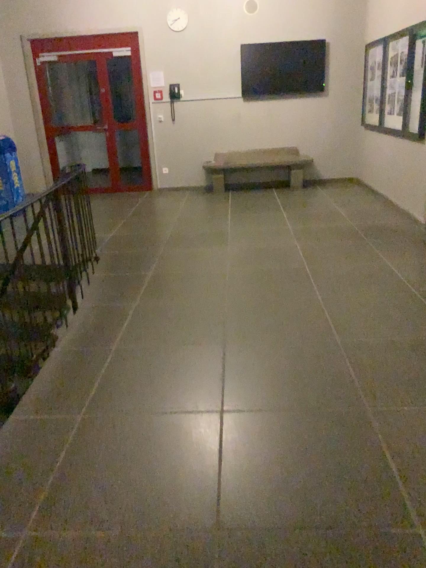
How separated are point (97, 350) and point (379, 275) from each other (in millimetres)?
2284

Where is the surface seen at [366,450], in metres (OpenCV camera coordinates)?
(0.64, 0.71, 1.96)

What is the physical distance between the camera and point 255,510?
1.71m

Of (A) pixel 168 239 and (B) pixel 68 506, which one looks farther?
(A) pixel 168 239

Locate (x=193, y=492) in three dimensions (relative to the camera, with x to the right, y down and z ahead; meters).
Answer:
(-0.07, 0.82, 1.80)

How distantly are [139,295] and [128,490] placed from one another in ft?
6.48

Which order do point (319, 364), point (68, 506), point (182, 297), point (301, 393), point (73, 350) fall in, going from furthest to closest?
point (182, 297), point (73, 350), point (319, 364), point (301, 393), point (68, 506)

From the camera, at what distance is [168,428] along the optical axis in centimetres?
217

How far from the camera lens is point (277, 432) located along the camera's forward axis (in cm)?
209

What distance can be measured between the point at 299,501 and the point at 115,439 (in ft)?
2.79

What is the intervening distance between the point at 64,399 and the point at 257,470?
1098mm

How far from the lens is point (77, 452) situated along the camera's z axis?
206 centimetres

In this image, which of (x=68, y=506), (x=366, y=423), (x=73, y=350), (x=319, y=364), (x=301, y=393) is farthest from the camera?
(x=73, y=350)

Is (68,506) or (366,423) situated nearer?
(68,506)

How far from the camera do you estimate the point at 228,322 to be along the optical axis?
10.4 ft

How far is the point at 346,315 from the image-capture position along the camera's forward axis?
10.4ft

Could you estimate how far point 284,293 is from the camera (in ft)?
11.7

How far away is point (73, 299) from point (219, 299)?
3.44 ft

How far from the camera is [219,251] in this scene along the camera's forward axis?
457cm

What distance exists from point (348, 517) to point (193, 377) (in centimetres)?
110

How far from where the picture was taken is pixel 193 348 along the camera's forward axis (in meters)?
2.85

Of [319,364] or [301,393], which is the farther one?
[319,364]

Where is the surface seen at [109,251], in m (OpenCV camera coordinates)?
(-1.03, -0.27, 4.73)
